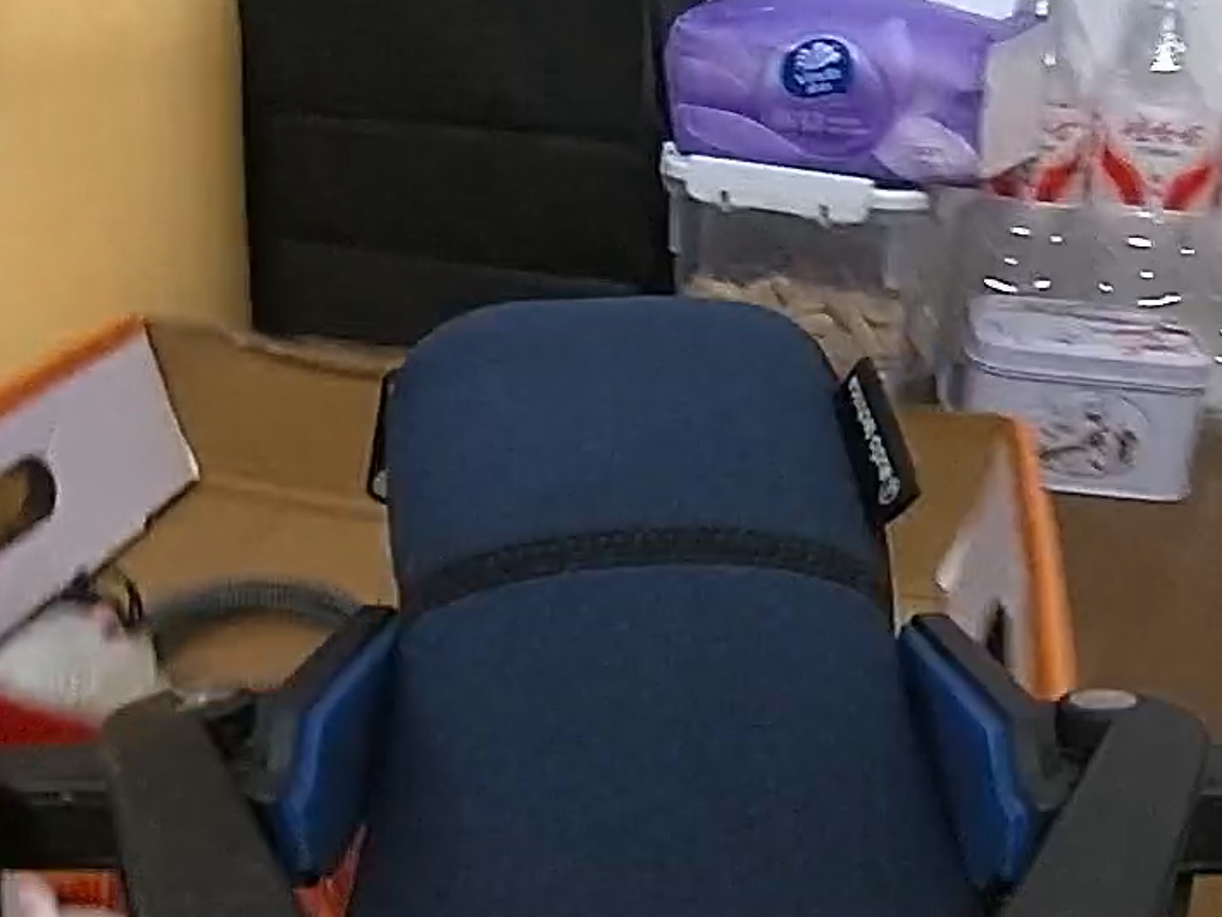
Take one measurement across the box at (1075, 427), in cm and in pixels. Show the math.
Physical span ~ 7.9 cm
Opposite edges: (1065, 491), (1095, 311)
Apparent span = sqrt((1095 - 1065)**2 + (491 - 311)**2) = 182 px
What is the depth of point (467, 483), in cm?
14.0
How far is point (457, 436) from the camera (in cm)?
14.6
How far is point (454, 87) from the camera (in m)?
0.566
